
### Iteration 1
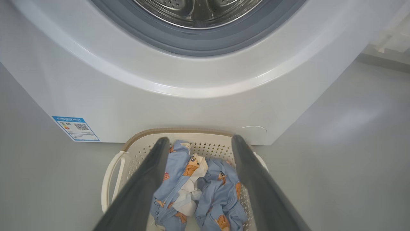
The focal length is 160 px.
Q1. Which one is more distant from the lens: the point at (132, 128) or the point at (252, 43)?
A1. point at (132, 128)

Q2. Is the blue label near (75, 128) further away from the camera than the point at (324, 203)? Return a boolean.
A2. false

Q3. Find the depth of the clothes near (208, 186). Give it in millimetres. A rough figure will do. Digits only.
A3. 348

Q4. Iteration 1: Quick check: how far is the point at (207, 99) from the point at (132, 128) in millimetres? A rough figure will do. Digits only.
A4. 193

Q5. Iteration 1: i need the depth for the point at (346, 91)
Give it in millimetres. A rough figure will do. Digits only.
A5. 869


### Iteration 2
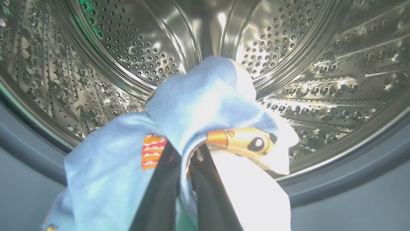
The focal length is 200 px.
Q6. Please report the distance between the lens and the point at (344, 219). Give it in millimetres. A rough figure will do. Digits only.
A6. 148

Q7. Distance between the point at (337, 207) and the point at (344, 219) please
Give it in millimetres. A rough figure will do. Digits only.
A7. 9


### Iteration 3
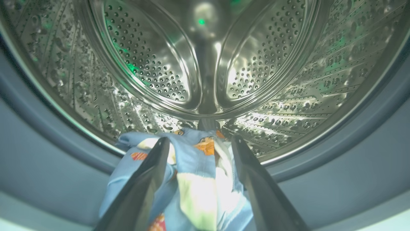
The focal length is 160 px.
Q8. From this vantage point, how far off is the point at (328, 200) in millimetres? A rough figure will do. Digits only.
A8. 122

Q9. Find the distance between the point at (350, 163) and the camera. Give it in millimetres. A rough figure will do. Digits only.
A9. 128

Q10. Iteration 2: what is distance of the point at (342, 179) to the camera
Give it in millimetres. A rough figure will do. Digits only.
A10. 164

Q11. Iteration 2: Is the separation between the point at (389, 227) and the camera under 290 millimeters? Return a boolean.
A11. true


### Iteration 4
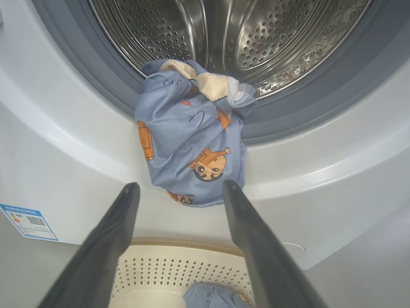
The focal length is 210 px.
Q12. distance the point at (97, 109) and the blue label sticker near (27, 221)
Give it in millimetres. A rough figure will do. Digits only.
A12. 254

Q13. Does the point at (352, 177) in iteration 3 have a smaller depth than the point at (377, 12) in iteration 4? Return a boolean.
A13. true


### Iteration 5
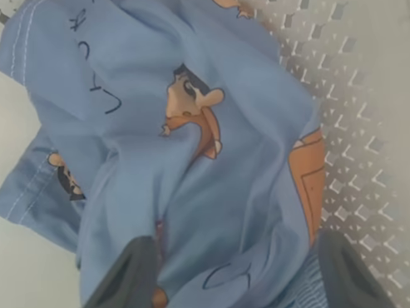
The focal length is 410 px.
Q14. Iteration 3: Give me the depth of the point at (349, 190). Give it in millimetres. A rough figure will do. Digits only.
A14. 117

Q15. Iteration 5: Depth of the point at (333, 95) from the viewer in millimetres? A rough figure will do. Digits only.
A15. 143

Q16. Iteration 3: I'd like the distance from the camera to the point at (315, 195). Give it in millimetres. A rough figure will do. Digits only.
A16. 130

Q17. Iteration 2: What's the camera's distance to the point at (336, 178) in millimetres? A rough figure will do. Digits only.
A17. 167

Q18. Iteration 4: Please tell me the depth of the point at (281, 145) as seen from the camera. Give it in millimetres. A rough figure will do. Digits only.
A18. 246

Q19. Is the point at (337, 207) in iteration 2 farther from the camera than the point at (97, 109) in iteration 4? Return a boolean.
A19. false

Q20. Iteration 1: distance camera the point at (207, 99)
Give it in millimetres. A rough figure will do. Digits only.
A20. 316

